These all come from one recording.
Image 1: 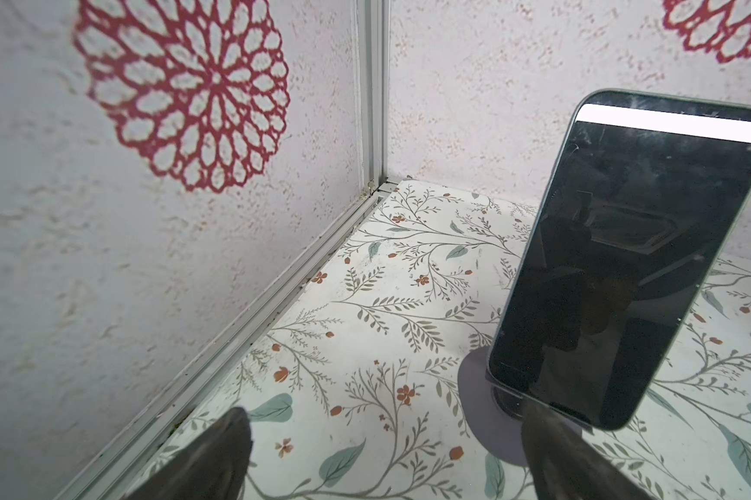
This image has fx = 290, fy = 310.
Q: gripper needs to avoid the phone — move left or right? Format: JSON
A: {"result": "left"}
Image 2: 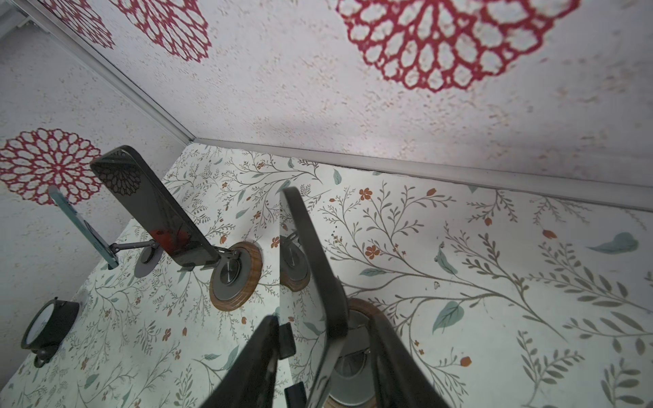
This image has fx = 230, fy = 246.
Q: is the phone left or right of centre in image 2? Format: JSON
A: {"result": "left"}
